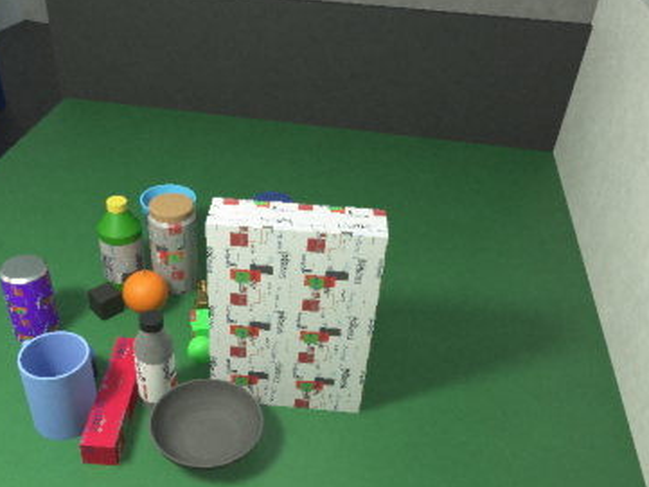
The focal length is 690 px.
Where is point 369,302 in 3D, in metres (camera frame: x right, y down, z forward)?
(0.051, 0.070, 0.808)

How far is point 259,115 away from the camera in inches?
64.95

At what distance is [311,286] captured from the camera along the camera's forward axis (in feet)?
2.614

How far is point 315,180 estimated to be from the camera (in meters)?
1.430

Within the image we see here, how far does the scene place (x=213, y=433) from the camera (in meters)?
0.858

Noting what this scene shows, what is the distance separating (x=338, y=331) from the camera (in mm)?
835

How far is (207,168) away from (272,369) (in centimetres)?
67.6

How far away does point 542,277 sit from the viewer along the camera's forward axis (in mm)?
1209

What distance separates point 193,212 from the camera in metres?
1.030

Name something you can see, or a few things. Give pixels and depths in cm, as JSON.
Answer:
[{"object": "jar", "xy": [175, 241], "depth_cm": 102.2}, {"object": "cube", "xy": [106, 301], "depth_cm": 100.8}, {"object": "bottle", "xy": [153, 358], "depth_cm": 83.3}, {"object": "mug", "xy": [60, 396], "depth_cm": 78.9}]

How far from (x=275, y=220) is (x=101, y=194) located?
678 mm

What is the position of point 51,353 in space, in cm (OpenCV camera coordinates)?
(-35.1, 14.0, 84.8)

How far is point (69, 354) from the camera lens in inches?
33.72

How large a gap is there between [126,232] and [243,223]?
13.77 inches
